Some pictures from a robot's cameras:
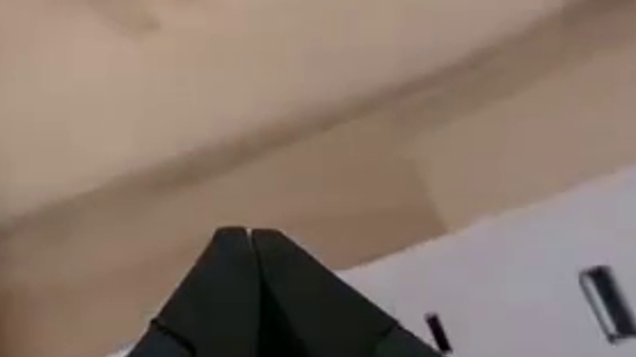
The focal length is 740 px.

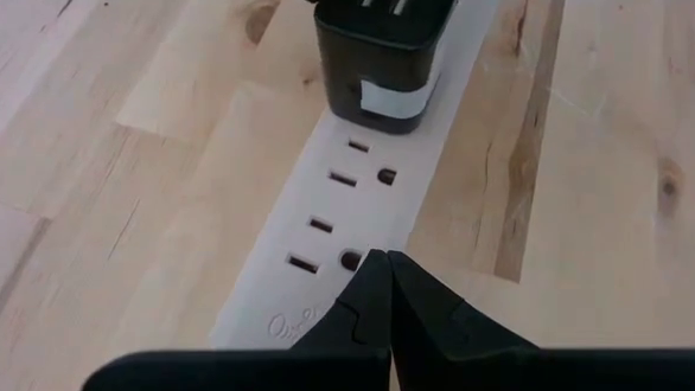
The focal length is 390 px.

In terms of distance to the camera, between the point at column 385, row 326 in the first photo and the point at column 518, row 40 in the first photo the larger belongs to the point at column 518, row 40 in the first photo.
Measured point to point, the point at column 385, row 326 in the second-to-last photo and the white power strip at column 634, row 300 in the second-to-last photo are 4.0 inches apart.
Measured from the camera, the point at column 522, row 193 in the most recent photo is 6.0 inches away.
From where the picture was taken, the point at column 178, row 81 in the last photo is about 6.5 inches away.
